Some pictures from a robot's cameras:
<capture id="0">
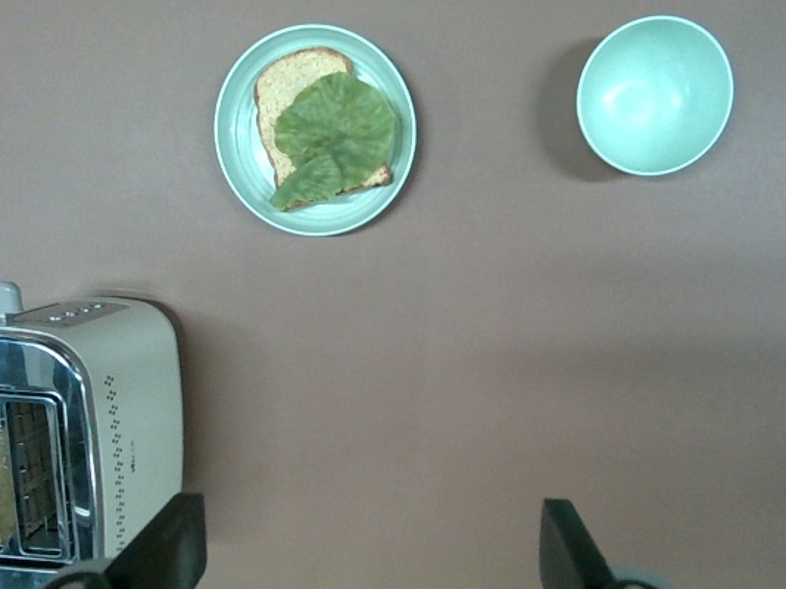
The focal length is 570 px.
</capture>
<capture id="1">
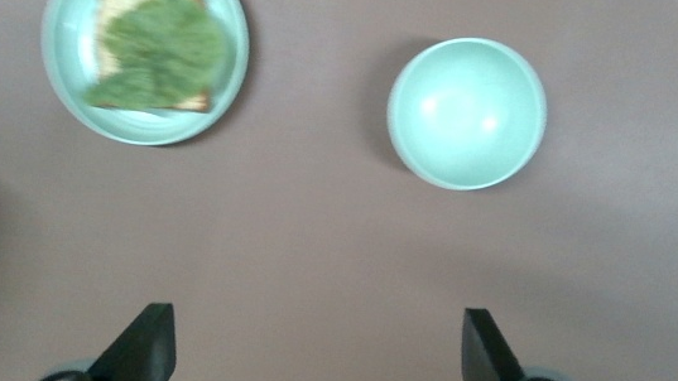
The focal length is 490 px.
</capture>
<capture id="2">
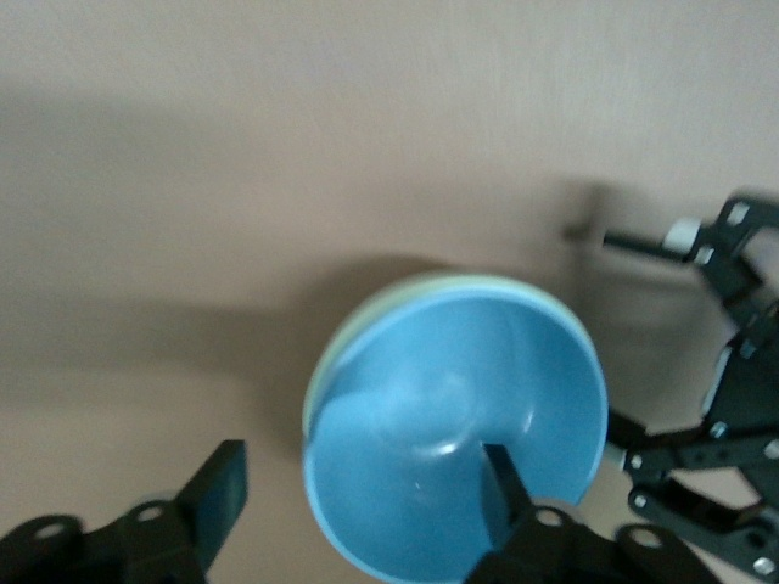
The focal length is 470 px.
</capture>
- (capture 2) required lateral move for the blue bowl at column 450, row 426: Right
